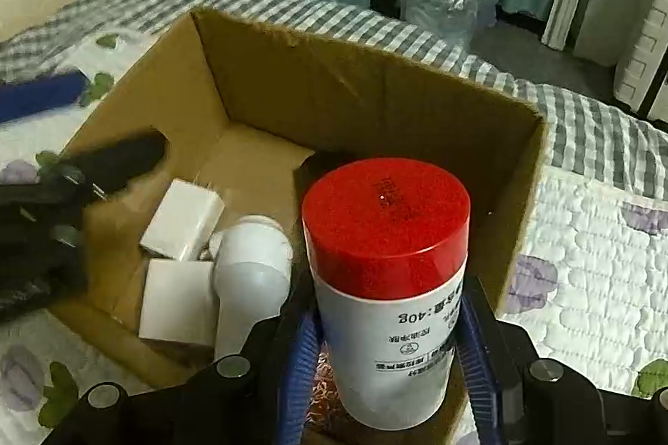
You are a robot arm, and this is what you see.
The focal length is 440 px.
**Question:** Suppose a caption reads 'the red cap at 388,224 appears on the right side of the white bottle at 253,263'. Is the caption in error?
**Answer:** no

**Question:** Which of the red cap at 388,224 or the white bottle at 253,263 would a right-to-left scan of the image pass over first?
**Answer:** the red cap

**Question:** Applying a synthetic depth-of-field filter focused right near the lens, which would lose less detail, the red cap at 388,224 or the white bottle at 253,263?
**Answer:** the red cap

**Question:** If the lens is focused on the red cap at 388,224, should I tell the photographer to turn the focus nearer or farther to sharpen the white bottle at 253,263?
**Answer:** farther

